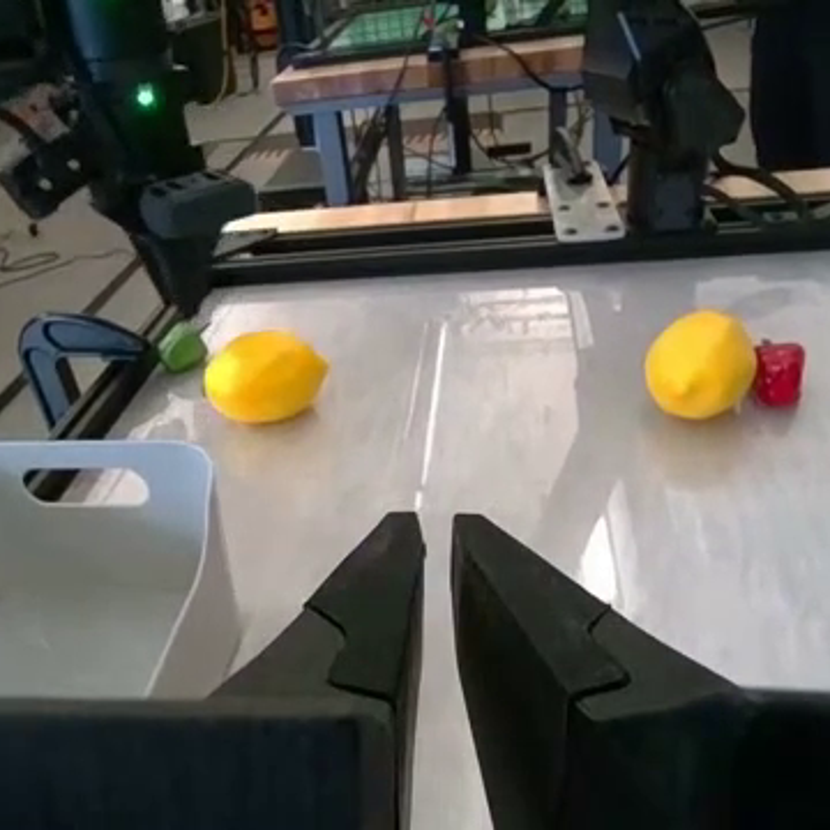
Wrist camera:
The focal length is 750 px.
Question: Check whether the width of the yellow fruit at (699,358) is under 27 millimetres.
Answer: No

Question: How far off is the yellow fruit at (699,358) from whoever took this picture?
Answer: 363 millimetres

